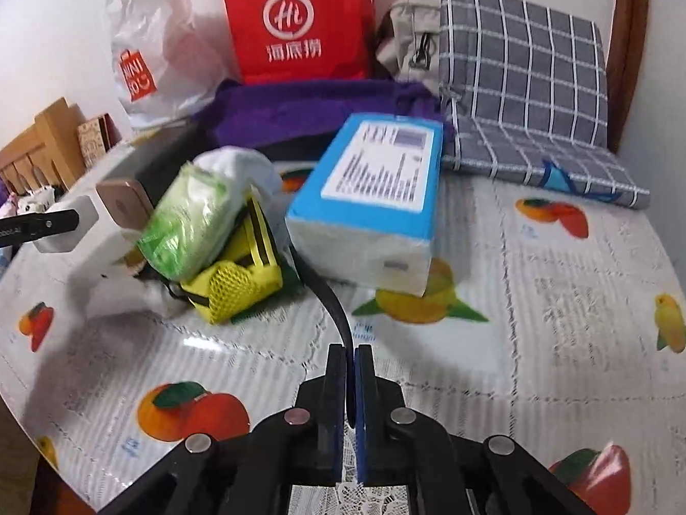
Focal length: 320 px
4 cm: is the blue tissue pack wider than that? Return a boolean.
True

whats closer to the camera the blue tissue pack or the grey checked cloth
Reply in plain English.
The blue tissue pack, it seems.

